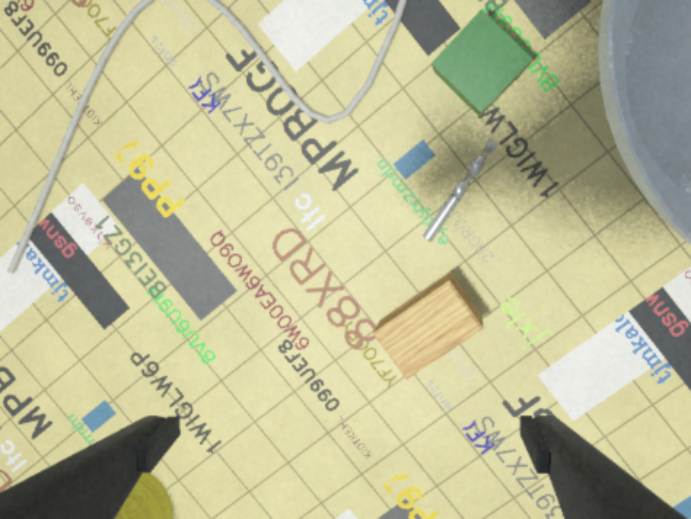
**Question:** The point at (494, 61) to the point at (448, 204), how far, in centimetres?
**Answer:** 7.8 cm

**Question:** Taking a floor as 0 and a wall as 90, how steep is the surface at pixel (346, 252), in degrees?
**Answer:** 0 deg

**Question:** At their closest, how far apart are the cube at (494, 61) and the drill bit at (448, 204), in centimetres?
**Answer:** 1.3 cm

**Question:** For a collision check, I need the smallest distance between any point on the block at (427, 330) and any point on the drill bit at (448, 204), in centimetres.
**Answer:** 2.0 cm

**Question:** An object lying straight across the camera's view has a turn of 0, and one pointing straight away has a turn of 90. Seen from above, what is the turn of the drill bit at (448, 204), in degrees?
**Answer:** 57 deg

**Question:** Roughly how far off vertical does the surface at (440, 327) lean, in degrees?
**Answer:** 90 deg

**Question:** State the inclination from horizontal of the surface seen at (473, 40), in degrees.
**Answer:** 0 deg

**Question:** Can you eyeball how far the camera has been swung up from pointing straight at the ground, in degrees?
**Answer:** 13 deg

